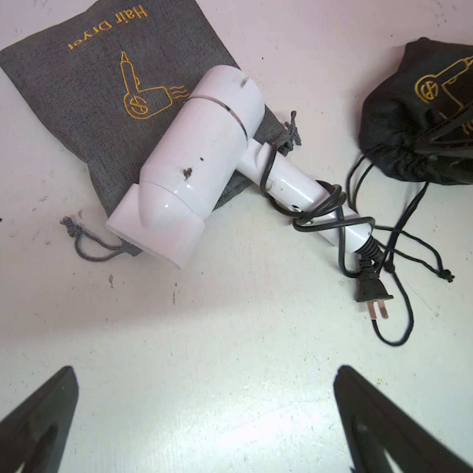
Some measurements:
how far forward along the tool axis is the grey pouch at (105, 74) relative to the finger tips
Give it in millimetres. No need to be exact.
215 millimeters
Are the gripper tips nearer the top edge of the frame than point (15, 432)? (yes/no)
Yes
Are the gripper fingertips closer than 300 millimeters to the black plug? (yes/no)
Yes
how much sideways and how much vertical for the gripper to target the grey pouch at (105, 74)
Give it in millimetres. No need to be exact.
Left 91 millimeters, up 99 millimeters
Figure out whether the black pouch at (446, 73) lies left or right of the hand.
Right
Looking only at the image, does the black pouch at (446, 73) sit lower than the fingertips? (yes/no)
No
